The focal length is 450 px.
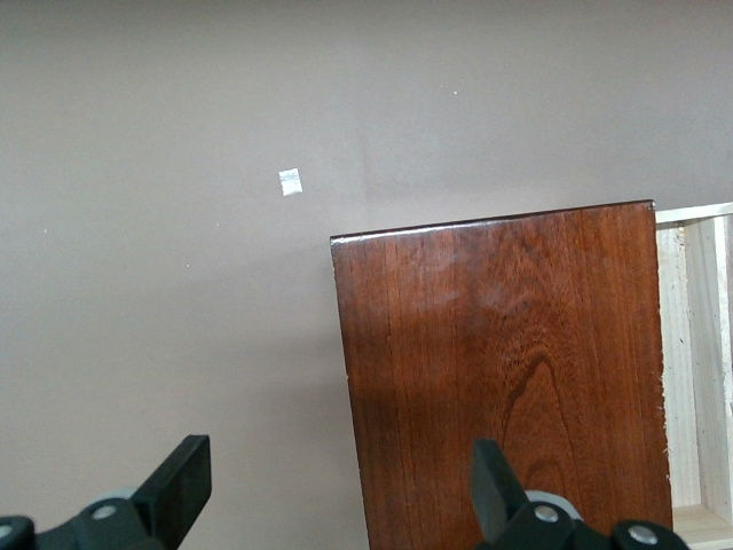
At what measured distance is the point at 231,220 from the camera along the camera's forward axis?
21.81 inches

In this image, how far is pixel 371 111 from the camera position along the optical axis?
21.37 inches

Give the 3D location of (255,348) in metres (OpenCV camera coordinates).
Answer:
(-0.146, 0.088, 0.568)

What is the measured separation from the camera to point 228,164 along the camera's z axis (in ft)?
1.797

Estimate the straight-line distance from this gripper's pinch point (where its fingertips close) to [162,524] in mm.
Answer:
65

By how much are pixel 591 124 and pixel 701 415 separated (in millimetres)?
348

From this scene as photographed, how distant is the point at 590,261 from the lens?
0.350 metres

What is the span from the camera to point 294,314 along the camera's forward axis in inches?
22.22

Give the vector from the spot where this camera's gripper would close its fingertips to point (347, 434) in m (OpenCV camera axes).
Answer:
(-0.019, 0.140, 0.414)

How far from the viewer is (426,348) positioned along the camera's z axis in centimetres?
35.6

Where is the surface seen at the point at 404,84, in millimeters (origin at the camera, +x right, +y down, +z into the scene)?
(43, -239, 540)

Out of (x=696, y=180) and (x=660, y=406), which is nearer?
(x=660, y=406)

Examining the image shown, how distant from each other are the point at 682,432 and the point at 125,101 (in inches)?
28.66

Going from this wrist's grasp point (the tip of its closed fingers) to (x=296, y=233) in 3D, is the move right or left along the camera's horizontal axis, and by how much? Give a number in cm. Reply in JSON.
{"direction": "left", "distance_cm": 8.2}

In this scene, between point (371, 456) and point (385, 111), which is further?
point (385, 111)

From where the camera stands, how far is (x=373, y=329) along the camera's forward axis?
35.4 centimetres

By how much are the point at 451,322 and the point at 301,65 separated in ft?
1.240

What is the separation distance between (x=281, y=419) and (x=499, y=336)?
341 millimetres

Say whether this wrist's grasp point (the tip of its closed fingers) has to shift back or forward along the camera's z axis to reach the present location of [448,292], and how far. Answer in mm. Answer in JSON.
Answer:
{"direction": "forward", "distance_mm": 187}

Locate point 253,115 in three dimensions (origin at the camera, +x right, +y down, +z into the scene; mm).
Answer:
(-143, -202, 543)

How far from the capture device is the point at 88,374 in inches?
22.48

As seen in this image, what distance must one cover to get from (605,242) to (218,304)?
440 millimetres

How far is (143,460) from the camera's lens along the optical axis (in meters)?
0.581

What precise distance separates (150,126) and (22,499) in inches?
20.35

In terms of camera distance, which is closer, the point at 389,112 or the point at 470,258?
the point at 470,258
